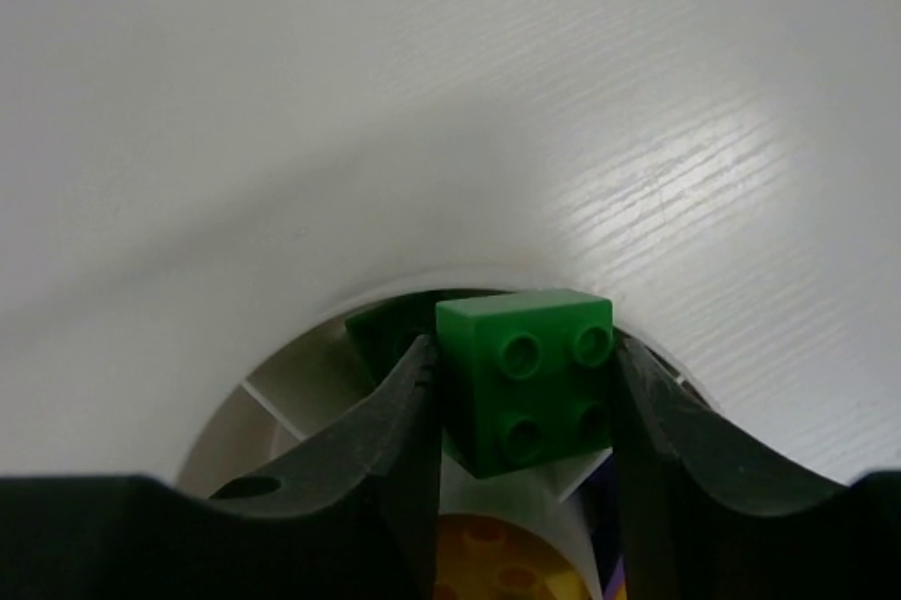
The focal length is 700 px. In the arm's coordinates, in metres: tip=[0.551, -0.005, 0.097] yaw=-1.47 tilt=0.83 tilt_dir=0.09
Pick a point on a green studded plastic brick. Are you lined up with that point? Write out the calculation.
Green studded plastic brick: at (524, 383)
Where the gripper would land if lowered vertically: (529, 356)
Offset right in the image ≈ 0.000 m
Offset up in the image ≈ -0.002 m
Image right, in the arm's axes = (cos(yaw), sin(yaw)) = (cos(-1.47), sin(-1.47)) = (0.101, -0.995)
Image up, in the arm's axes = (-sin(yaw), cos(yaw)) = (0.995, 0.101)
Move = offset right × image right + offset up × image up = 0.000 × (0.101, -0.995) + (-0.002) × (0.995, 0.101) = (-0.002, 0.000) m
Goal = tip + move = (0.551, -0.005) + (-0.002, 0.000) = (0.549, -0.005) m
Distance to move = √((-0.002)² + 0.000²) = 0.002 m
Lined up (within 0.02 m)? 0.002 < 0.02, so yes
